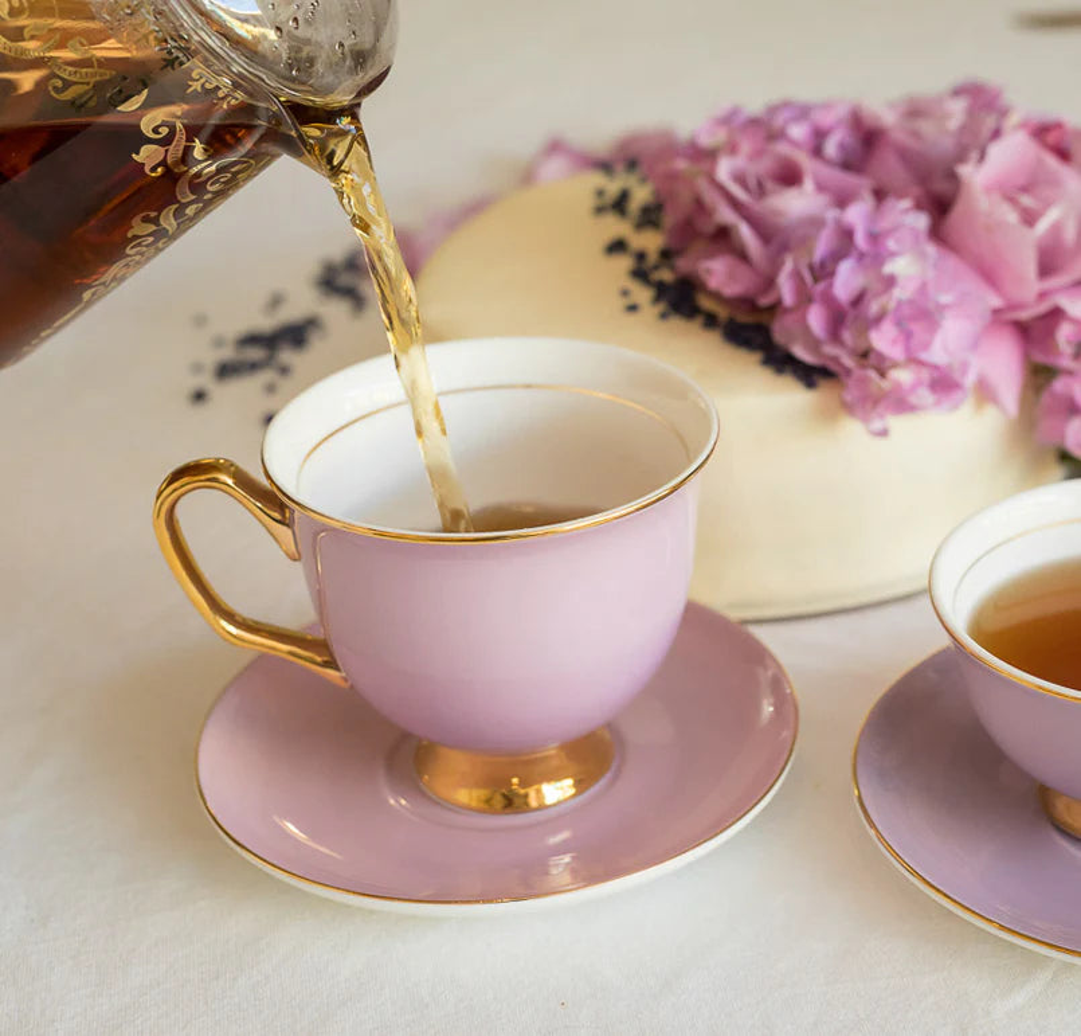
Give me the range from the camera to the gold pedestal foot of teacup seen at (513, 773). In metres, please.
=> 0.515 metres
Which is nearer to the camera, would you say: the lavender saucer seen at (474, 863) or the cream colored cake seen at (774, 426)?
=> The lavender saucer
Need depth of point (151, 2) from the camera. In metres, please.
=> 0.454 metres
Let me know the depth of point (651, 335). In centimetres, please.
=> 61.3 centimetres
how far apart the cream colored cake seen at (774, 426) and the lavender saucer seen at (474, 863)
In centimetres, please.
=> 15.9 centimetres
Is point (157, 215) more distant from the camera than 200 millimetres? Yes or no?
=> Yes
